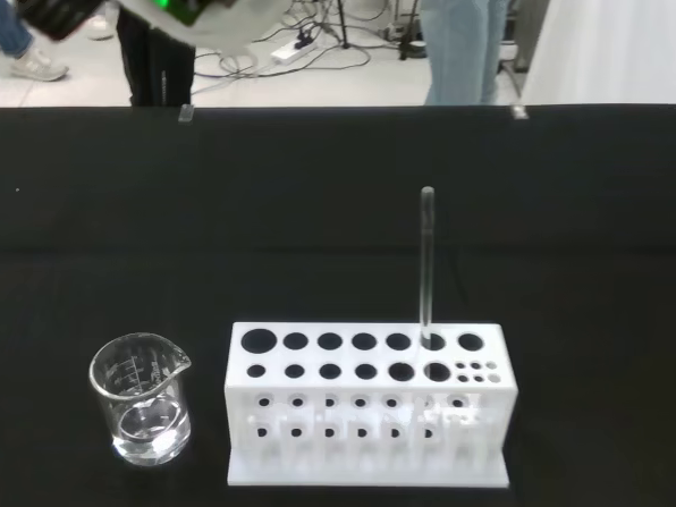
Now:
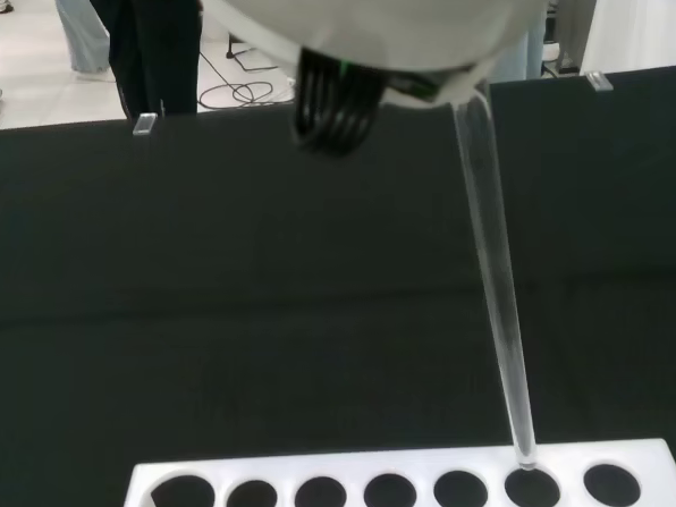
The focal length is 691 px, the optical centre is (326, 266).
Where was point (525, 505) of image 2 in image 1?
[428, 348]
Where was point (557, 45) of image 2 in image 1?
[515, 47]
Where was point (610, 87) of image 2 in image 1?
[527, 118]
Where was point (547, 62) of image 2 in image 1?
[505, 61]
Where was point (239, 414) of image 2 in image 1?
[270, 313]
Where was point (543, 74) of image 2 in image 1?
[500, 73]
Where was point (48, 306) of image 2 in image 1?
[138, 241]
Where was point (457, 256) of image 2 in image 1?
[408, 228]
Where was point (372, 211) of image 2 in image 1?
[354, 193]
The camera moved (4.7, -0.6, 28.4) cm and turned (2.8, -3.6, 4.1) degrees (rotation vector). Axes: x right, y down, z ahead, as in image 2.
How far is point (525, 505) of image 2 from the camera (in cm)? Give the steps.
In image 1: (428, 348)
Lens distortion: small
With the camera's turn undone = (428, 348) rotated by (-2.8, 3.6, -4.1) degrees = (481, 374)
Parallax in y = 374 − 505 = -131 px
Pixels from centre = 374 − 266 = 108 px
Depth = (focal length × move down − pixels from centre × move ahead) / parallax = (691 × (-0.6) − 108 × 28.4) / (-131) = (-414.6 − 3067.2) / (-131) = -3481.8 / (-131) = 26.6 cm
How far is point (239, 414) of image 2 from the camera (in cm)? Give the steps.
In image 1: (270, 313)
Lens distortion: small
With the camera's turn undone = (270, 313) rotated by (-2.8, 3.6, -4.1) degrees = (318, 349)
Parallax in x = 318 − 239 = 79 px
Pixels from centre = 318 − 326 = -8 px
Depth = (focal length × move right − pixels from centre × move ahead) / parallax = (691 × 4.7 − (-8) × 28.4) / 79 = (3247.7 − (-227.2)) / 79 = 3474.9 / 79 = 44.0 cm
